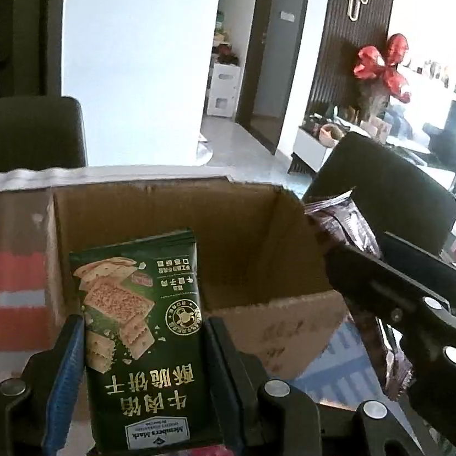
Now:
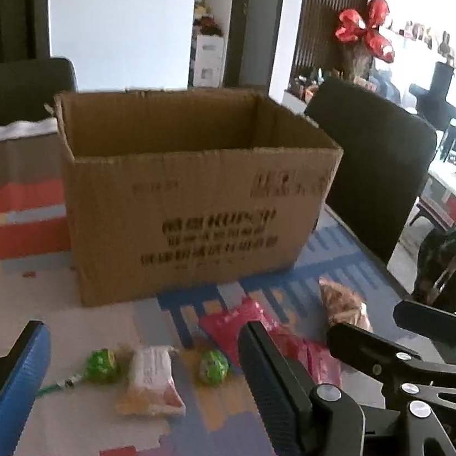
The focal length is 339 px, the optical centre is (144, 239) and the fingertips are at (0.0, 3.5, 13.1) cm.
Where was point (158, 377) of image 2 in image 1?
out of view
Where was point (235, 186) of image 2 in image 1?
[243, 335]
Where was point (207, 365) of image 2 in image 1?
out of view
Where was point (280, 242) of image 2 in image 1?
[285, 367]
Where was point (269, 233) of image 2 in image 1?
[274, 364]
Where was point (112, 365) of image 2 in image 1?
out of view
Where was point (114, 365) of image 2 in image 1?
out of view
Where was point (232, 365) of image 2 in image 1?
out of view
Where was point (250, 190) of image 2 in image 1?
[260, 337]
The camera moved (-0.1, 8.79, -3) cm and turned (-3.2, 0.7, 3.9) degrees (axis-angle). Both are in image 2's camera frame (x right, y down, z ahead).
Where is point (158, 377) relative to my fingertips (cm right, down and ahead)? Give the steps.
Same point in image 1: out of view, so can't triangulate
Estimated depth ≈ 22.7 cm
Right of the camera ≈ 1.0 cm
Down from the camera ≈ 9.8 cm
From the fingertips = (right, down, depth) − fingertips = (1.0, 9.8, 22.7) − (0.0, 3.5, 13.1) = (1.0, 6.3, 9.6) cm
Would the fingertips close on that exact spot? no
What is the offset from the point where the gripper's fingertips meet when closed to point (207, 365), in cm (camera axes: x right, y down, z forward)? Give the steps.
Same point in image 1: out of view, so can't triangulate
Estimated depth ≈ 24.1 cm
Right of the camera ≈ 4.8 cm
Down from the camera ≈ 9.6 cm
From the fingertips = (right, down, depth) − fingertips = (4.8, 9.6, 24.1) − (0.0, 3.5, 13.1) = (4.8, 6.1, 11.0) cm
Would the fingertips close on that exact spot? no
